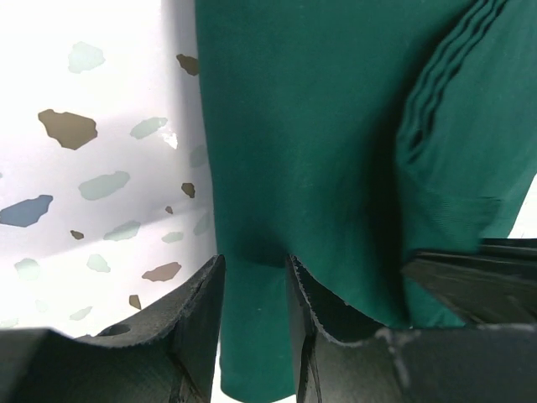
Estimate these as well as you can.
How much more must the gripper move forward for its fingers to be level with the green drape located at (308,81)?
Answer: roughly 59 millimetres
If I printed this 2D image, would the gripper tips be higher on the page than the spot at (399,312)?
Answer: yes
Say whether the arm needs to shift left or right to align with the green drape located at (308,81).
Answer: right
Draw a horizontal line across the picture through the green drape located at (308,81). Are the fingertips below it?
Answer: yes
